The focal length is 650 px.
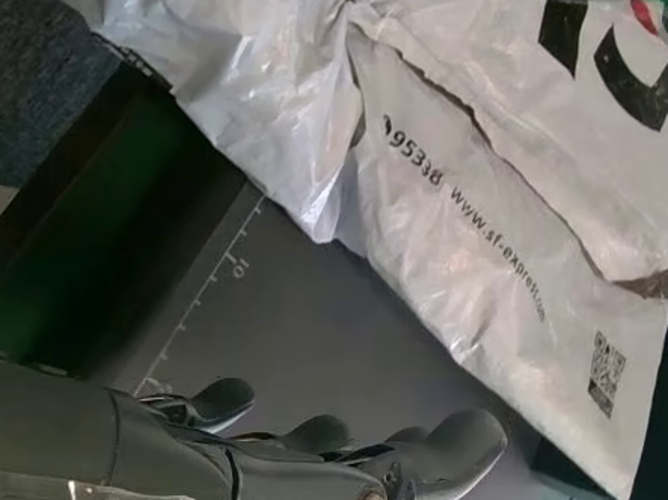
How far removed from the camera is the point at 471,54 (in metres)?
0.232

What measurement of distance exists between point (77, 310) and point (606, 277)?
0.711 ft

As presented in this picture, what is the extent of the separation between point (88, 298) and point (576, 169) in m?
0.193

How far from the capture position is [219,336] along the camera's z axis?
224mm

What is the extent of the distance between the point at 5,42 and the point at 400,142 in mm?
831

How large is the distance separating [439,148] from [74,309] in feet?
0.444

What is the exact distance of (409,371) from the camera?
0.308 meters

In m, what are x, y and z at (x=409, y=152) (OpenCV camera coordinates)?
(0.025, -0.032, 0.215)

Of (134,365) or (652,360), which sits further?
(652,360)

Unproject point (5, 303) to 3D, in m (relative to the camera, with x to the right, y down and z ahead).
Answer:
(-0.106, 0.017, 0.208)

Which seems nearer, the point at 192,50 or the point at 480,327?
the point at 192,50

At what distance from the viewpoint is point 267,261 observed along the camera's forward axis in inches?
9.29

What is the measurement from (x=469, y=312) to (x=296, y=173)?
8.7cm

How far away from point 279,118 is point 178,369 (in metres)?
0.090

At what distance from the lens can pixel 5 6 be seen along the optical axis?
2.805 feet

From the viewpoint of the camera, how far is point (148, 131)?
0.235 m

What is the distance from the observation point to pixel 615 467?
0.269 meters

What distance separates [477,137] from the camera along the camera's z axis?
23.7cm

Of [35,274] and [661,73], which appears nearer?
[35,274]

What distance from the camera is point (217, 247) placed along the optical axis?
0.221 metres

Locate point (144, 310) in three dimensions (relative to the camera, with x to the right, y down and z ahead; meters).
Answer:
(-0.061, 0.020, 0.208)
